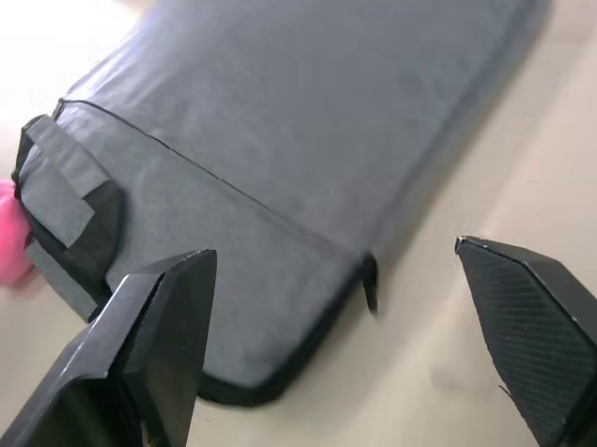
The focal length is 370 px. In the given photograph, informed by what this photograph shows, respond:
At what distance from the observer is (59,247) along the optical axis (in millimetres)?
222

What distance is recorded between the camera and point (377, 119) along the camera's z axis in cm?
16.6

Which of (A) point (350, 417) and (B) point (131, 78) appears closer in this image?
(A) point (350, 417)

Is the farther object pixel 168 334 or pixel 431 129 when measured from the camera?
pixel 431 129

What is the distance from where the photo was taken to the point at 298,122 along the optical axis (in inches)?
7.21

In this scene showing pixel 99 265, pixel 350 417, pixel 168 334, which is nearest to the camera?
pixel 168 334

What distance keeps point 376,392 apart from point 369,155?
0.094 metres

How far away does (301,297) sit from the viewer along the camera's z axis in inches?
5.63

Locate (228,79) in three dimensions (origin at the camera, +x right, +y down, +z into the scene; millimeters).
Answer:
(-43, -88, 224)

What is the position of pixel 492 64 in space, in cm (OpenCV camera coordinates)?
(9.0, -7.4, 16.9)

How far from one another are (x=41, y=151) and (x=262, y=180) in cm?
19.0

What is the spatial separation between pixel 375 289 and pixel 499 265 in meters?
0.073

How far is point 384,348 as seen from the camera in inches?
5.55

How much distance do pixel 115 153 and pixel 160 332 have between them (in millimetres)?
205

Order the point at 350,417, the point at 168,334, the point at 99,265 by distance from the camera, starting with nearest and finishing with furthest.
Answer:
the point at 168,334 → the point at 350,417 → the point at 99,265

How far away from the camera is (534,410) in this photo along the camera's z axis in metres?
0.071

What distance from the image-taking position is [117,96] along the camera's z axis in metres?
0.259

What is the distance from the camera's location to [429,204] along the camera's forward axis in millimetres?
162

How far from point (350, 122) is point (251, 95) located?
0.226ft

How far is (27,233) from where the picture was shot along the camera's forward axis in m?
0.268

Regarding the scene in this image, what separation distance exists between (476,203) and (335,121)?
73mm

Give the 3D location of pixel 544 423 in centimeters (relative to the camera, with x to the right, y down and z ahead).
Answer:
(4.6, 3.7, 6.8)
